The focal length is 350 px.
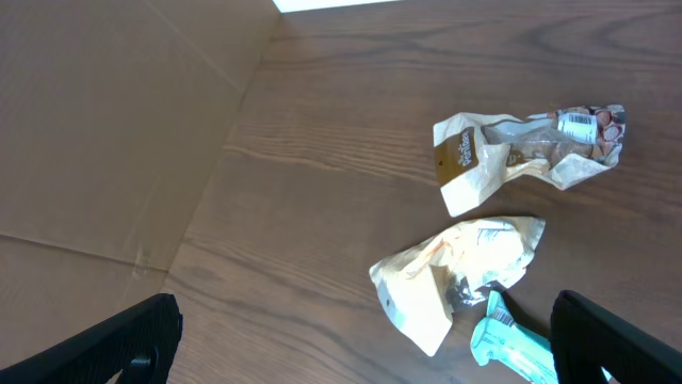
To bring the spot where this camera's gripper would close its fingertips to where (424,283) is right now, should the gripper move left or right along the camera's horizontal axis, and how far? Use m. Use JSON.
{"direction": "right", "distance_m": 0.088}

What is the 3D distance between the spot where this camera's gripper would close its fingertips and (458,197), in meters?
0.370

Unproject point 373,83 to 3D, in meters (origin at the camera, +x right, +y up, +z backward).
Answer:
(0.051, 0.188, -0.596)

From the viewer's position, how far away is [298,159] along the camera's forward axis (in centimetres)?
60.5

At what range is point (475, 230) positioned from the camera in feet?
1.309

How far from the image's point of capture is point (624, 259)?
1.202 feet

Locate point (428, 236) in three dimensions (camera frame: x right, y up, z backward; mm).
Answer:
(114, -58, -461)

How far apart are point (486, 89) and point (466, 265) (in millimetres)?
264

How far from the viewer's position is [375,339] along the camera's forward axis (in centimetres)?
44.4

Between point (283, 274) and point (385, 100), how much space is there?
0.324m

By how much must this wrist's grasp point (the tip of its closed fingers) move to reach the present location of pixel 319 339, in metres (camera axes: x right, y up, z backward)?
(-0.033, -0.168, -0.380)

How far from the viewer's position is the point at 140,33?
539mm

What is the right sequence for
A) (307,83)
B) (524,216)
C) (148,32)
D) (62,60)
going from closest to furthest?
(524,216)
(62,60)
(148,32)
(307,83)

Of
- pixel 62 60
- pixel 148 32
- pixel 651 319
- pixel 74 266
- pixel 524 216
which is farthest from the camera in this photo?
pixel 148 32

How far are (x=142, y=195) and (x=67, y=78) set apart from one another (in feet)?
0.651

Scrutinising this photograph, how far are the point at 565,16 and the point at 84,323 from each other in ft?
2.809

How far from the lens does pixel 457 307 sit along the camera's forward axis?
1.354ft

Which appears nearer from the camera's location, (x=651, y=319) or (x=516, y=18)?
(x=651, y=319)

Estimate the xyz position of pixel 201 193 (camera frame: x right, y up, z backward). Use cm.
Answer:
(-27.8, -0.2, -67.7)

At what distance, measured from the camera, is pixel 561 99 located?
453 mm

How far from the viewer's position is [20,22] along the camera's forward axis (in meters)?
0.424

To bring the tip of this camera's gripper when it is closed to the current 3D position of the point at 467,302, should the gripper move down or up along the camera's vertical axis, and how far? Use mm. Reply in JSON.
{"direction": "down", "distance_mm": 97}

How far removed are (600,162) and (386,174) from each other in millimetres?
262

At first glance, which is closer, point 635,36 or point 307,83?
point 635,36

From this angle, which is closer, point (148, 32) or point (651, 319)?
point (651, 319)

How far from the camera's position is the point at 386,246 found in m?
0.481

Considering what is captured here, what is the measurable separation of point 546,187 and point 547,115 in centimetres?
9.6
